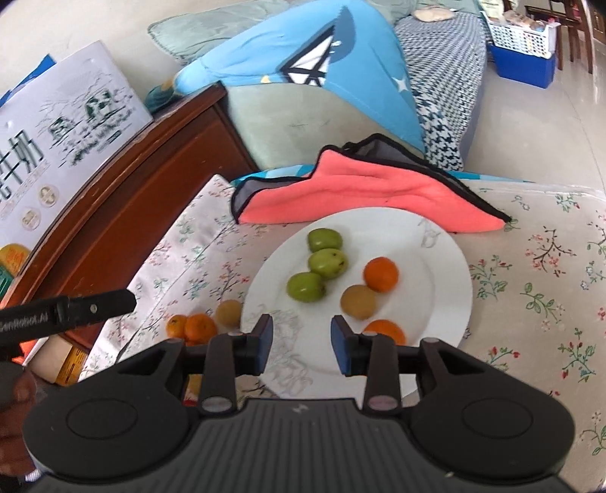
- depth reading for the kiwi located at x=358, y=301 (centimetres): 21
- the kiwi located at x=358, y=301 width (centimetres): 3
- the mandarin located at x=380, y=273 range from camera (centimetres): 22
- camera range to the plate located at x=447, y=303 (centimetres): 19
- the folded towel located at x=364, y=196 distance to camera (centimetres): 31
